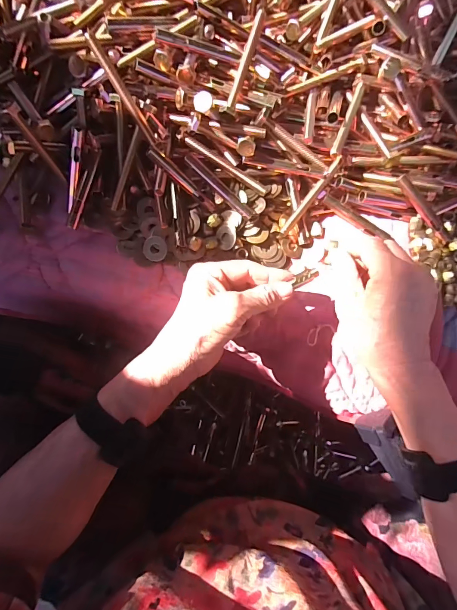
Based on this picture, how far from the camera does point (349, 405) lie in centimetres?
38.1

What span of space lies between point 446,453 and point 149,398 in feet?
0.716

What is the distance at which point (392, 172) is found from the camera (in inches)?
14.24

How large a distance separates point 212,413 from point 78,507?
1.289ft

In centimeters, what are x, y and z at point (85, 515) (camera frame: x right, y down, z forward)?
(-11.3, 16.7, 26.9)

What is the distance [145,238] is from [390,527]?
41.5 centimetres

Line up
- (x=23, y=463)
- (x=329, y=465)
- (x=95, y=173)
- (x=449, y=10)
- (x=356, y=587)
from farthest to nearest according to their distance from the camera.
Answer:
(x=329, y=465)
(x=449, y=10)
(x=95, y=173)
(x=356, y=587)
(x=23, y=463)

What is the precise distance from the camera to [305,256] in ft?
1.189

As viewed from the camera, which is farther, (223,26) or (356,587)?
(223,26)

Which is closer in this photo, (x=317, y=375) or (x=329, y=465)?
(x=317, y=375)

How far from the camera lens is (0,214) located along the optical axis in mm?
347

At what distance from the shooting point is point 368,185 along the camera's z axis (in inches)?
14.51

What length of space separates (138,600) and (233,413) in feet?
1.274

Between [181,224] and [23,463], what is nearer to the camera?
[23,463]

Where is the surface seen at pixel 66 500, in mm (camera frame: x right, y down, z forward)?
(-118, 142, 247)

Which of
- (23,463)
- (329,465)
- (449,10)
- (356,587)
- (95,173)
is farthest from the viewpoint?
(329,465)

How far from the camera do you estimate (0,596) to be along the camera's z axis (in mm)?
209

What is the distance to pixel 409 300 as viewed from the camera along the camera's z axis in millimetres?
253

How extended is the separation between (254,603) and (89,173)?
39.6 cm

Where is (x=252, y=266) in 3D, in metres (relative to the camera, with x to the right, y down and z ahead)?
(0.021, -0.034, 0.295)

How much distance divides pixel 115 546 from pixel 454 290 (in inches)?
16.64

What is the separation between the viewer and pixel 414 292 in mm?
255

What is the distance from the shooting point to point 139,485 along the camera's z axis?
1.069 feet
